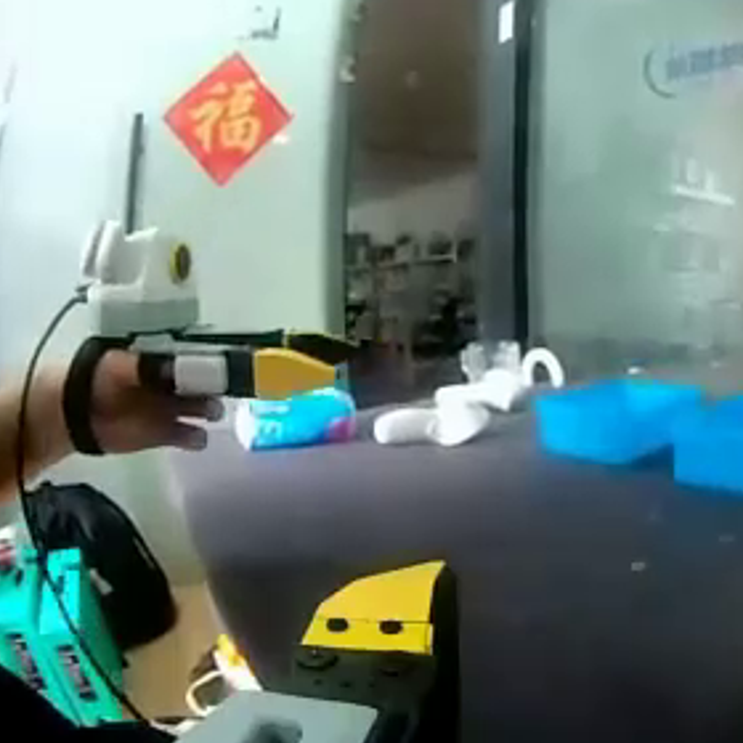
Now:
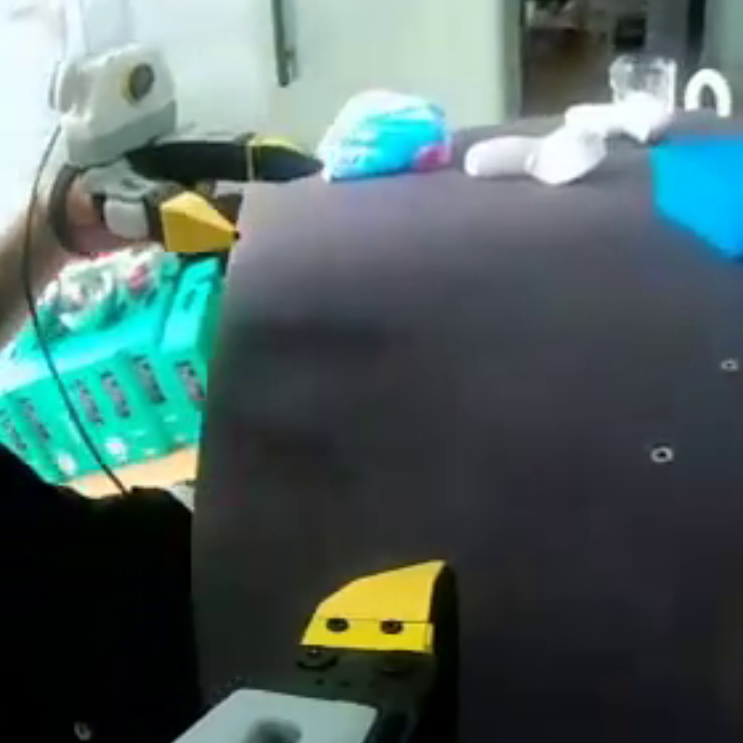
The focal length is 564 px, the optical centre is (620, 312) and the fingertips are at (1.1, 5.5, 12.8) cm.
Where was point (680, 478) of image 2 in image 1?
[651, 574]
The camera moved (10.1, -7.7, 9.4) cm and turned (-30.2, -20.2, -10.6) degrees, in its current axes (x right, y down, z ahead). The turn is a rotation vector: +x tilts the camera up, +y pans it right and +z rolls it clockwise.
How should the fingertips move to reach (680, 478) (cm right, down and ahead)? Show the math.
In image 1: (651, 574)
Lens distortion: too large to triangulate
Estimated depth ≈ 24.2 cm
Right of the camera ≈ 2.7 cm
Down from the camera ≈ 7.4 cm
Offset = (right, down, depth) − fingertips = (2.7, 7.4, 24.2) − (1.1, 5.5, 12.8) = (1.6, 1.9, 11.4) cm
Would closing now pinch that exact spot? no
